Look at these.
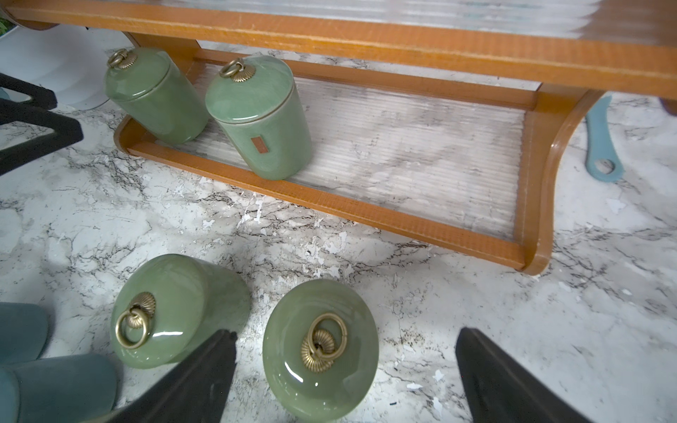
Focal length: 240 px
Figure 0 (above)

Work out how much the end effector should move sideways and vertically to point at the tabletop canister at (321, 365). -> Left 1.1 centimeters, down 4.3 centimeters
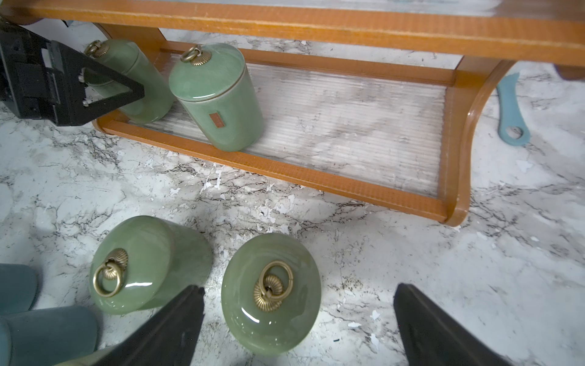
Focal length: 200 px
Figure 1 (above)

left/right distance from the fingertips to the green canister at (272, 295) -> Left 1.5 centimeters
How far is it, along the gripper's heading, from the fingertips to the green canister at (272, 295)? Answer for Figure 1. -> 2.5 centimeters
